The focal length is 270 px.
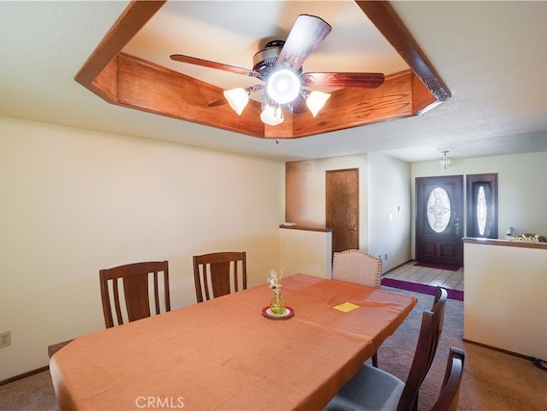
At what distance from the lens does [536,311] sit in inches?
101

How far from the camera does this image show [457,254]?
5.79 metres

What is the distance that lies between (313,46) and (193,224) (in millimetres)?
2645

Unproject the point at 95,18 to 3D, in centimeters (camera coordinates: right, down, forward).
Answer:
(-68, -71, 101)

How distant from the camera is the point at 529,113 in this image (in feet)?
7.69

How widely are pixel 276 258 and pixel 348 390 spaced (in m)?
3.19

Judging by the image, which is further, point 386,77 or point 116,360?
point 386,77

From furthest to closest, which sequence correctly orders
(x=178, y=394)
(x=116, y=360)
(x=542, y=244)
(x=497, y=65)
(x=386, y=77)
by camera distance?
1. (x=542, y=244)
2. (x=386, y=77)
3. (x=497, y=65)
4. (x=116, y=360)
5. (x=178, y=394)

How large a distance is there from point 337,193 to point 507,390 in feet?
9.81

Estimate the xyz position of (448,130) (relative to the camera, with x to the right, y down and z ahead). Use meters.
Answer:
(1.79, -0.77, 2.83)

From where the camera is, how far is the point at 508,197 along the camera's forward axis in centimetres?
523

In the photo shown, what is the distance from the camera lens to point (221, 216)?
373cm

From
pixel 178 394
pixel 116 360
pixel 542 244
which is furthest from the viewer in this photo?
pixel 542 244

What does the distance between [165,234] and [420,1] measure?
9.82 ft

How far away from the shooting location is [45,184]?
7.53 ft

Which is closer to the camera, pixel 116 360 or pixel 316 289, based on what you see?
pixel 116 360

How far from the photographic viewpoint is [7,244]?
83.9 inches

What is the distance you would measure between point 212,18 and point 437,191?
6.14m

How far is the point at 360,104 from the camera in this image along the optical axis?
2.37 m

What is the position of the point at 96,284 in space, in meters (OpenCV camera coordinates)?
(-1.73, 0.77, 2.59)

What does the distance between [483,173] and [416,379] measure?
579cm

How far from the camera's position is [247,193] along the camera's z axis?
4.13 metres
